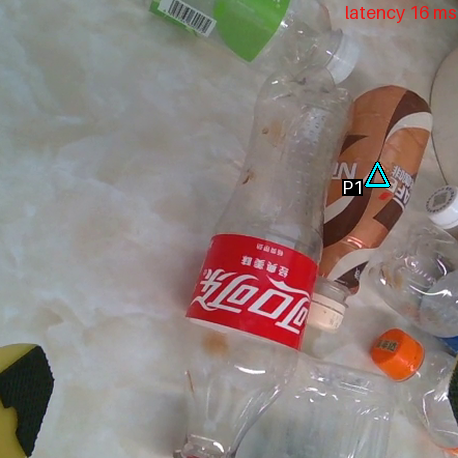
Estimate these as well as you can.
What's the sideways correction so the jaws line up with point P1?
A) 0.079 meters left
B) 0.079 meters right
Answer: B
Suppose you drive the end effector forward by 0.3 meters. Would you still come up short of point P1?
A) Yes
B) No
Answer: B
